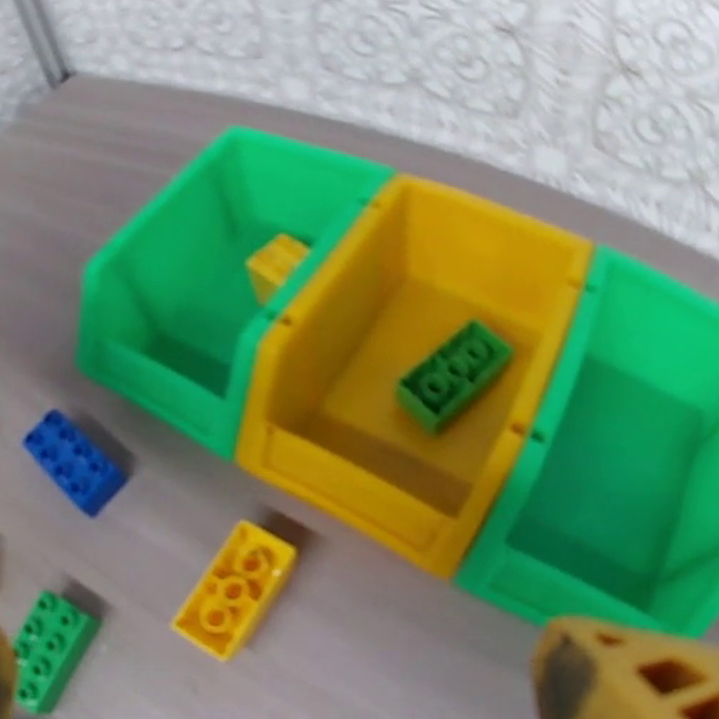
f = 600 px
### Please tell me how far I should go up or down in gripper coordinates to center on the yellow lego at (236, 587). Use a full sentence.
The up/down offset of the yellow lego at (236, 587) from the tool axis, in the gripper's own frame, is 5.4 inches down.

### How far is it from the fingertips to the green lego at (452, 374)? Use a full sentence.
Right now, the green lego at (452, 374) is 9.8 inches from the gripper tips.

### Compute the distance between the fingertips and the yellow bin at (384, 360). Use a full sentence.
The yellow bin sits 10.5 inches from the gripper's fingertips.

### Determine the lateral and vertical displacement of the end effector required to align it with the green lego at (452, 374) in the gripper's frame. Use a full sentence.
In the gripper's own frame, pointing the fingers straight at the green lego at (452, 374) calls for a shift of 3.6 inches right and 2.5 inches down.

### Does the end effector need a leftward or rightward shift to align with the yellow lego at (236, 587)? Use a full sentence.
Compared with the jaws, the yellow lego at (236, 587) is off to the left.

